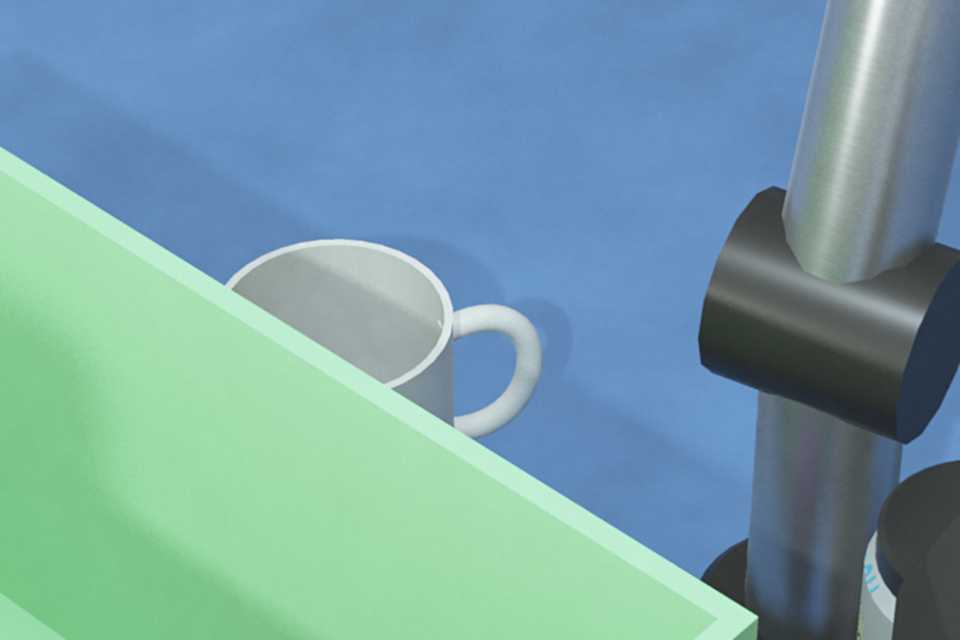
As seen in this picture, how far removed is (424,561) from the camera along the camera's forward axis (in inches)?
42.56

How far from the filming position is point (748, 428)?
1.366m

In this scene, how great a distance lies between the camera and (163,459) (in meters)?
1.161

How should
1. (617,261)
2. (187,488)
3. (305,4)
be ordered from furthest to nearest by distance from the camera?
(305,4) → (617,261) → (187,488)

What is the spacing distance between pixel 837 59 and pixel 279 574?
0.805 ft

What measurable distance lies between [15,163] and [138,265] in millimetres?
63

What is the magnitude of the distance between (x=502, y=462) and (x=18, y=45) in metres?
0.579

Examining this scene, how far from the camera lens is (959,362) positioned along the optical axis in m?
1.172

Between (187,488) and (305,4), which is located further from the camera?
(305,4)

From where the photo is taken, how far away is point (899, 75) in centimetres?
109.5

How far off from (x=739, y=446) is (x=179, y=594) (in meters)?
0.260

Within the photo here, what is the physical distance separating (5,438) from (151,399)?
105 mm

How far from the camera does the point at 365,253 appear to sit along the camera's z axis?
1.309m

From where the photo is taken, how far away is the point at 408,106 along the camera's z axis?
1517mm

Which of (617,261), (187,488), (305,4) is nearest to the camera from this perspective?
(187,488)

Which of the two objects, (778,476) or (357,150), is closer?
(778,476)

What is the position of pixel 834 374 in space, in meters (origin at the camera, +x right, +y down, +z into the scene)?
(0.113, 0.017, 1.128)

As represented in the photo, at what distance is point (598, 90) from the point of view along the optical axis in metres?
1.525

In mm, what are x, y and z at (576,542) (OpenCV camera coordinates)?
(28, 64, 1018)

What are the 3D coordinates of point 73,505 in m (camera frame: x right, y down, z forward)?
(-0.141, 0.064, 1.222)

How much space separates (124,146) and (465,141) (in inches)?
5.70

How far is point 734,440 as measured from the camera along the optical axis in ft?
4.465
